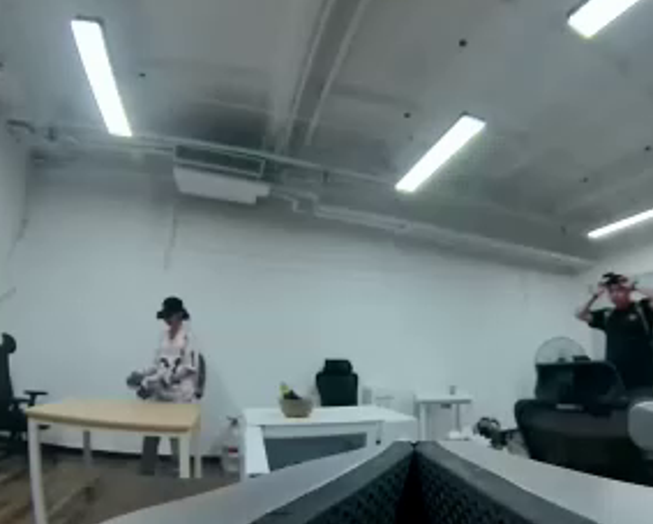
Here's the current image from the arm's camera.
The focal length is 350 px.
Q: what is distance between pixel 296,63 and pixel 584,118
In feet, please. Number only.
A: 10.0
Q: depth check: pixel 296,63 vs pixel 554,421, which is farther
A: pixel 296,63
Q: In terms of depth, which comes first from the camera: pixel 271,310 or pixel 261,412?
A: pixel 261,412
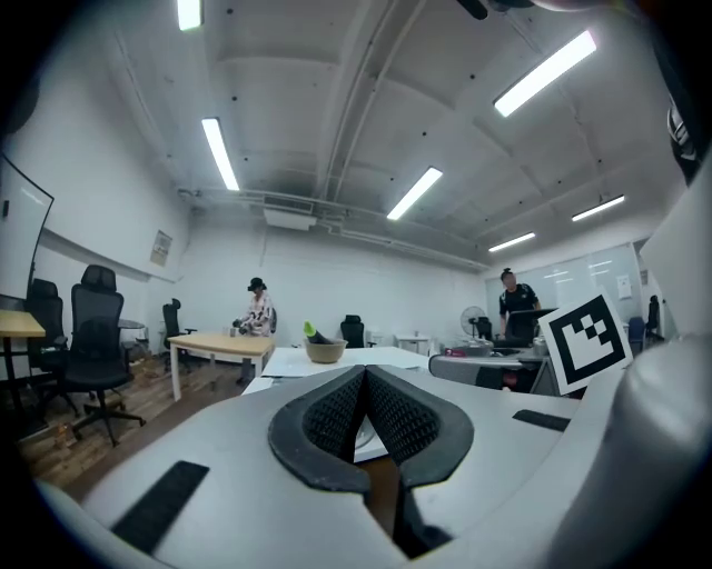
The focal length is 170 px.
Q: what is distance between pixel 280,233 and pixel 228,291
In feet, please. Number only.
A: 5.3
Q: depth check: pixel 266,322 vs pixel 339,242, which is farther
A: pixel 339,242
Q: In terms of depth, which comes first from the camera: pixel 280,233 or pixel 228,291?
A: pixel 228,291
